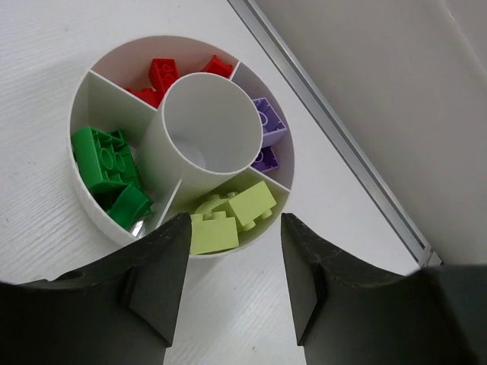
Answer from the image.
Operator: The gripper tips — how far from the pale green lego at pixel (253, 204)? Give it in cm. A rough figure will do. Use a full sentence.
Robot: The pale green lego at pixel (253, 204) lies roughly 5 cm from the fingertips.
